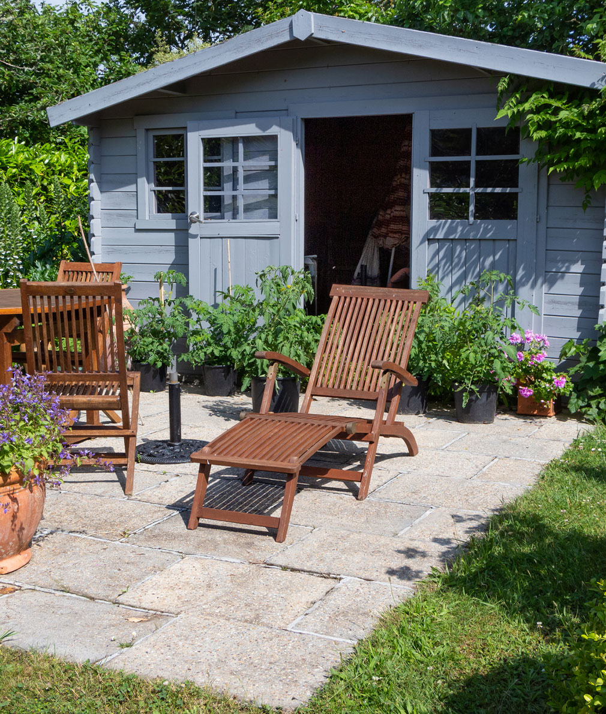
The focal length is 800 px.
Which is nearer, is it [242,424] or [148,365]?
[242,424]

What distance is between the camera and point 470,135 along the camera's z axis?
6715 millimetres

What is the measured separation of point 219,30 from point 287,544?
2021 cm

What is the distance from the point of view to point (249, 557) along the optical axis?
360 centimetres

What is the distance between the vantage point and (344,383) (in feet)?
17.2

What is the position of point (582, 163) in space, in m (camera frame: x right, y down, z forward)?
(2.07, -1.43, 5.94)

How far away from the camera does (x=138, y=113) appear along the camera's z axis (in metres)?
7.98

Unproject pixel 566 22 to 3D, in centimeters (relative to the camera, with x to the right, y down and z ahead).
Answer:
(410, -521, 1248)

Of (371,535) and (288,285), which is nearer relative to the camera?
(371,535)

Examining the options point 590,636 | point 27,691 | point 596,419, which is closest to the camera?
point 590,636

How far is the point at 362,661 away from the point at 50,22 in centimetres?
1722

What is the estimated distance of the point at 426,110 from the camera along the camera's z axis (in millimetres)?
6832

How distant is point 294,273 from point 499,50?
234cm

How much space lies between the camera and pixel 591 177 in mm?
6109

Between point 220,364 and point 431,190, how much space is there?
2.39m

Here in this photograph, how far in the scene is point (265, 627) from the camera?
2.94 metres

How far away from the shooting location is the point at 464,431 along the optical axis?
595 cm

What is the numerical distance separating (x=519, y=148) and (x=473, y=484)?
10.3 feet

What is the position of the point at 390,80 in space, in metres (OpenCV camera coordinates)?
(0.76, -2.40, 6.97)

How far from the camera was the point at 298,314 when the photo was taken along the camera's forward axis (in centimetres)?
637

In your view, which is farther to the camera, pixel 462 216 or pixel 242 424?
pixel 462 216

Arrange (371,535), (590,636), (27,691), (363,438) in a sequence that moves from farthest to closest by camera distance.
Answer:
(363,438)
(371,535)
(27,691)
(590,636)

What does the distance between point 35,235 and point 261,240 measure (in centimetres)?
511
